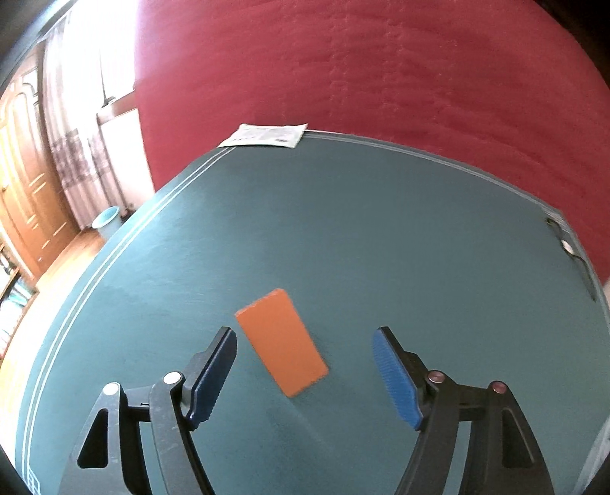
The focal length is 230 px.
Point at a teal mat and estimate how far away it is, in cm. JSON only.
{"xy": [381, 229], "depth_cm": 21.5}
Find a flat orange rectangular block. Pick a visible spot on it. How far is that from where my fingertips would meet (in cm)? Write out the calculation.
Where the fingertips would meet: pixel (305, 327), depth ≈ 13.1 cm
Flat orange rectangular block: pixel (281, 340), depth ≈ 11.5 cm
Ahead = object depth − fingertip depth = 11.5 − 13.1 = -1.6 cm
Right of the fingertips ≈ -1.2 cm
Down from the fingertips ≈ 0.2 cm
Distance = √(ahead² + right² + down²) = √((-1.6)² + (-1.2)² + 0.2²) = 2.0 cm
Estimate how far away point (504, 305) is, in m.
0.155
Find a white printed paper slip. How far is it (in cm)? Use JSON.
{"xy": [267, 136], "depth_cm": 36.9}
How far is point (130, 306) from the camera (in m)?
0.157
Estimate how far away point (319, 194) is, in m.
0.253
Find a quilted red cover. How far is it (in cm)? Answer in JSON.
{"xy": [362, 76], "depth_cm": 31.8}
